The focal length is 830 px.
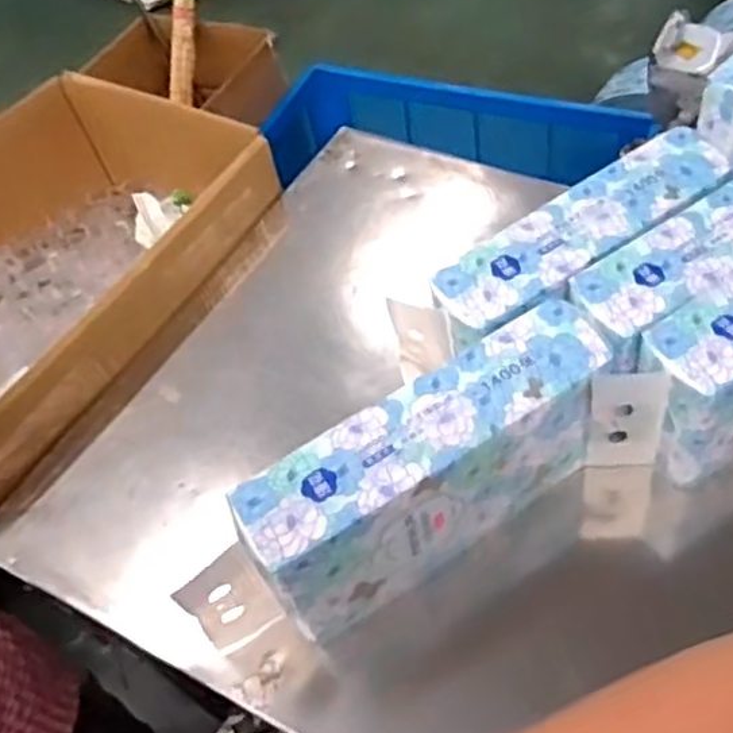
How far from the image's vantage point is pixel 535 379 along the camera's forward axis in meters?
0.703

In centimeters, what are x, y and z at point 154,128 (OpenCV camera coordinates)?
(-34.1, -39.2, 140.4)

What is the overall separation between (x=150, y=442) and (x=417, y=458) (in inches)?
14.61

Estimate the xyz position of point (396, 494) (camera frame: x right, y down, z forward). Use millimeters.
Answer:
(26, 102, 665)

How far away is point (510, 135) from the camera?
71.41 inches

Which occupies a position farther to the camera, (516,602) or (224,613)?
(516,602)

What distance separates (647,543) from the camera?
91.3 cm

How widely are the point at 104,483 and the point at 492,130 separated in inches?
49.46

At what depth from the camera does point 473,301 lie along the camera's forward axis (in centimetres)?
77.0

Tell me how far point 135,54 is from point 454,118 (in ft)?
2.389

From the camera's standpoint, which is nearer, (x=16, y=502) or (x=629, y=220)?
(x=629, y=220)

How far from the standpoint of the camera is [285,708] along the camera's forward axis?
742mm

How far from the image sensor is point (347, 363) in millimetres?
1036

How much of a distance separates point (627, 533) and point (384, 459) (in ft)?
1.224

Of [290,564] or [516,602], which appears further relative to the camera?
[516,602]

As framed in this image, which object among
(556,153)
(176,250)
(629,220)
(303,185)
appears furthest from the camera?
(556,153)

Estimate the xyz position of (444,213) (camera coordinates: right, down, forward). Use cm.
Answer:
(10.6, -20.3, 108.8)

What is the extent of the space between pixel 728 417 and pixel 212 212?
0.663 metres

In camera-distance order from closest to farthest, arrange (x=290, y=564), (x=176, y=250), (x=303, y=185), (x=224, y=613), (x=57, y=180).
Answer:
(x=290, y=564) < (x=224, y=613) < (x=176, y=250) < (x=303, y=185) < (x=57, y=180)

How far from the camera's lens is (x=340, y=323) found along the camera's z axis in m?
1.062

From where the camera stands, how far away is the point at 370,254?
3.573 feet

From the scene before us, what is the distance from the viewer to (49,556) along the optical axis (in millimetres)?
864

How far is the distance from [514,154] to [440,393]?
1.264 metres
